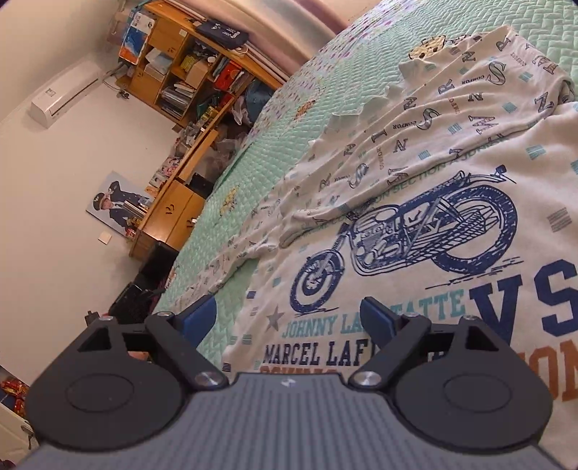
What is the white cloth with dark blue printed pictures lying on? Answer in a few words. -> A pale green quilt
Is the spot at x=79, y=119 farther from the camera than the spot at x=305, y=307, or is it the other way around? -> The spot at x=79, y=119
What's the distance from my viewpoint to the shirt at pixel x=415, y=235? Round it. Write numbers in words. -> Sixteen centimetres
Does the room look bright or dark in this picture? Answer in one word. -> Bright
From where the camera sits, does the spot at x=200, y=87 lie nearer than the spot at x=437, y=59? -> Nope
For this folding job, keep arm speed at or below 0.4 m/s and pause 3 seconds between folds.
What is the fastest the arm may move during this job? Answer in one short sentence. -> The arm may move at up to 0.4 m/s.
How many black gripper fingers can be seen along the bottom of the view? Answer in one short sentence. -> There are two black gripper fingers.
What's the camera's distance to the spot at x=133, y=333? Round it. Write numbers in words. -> Eight centimetres
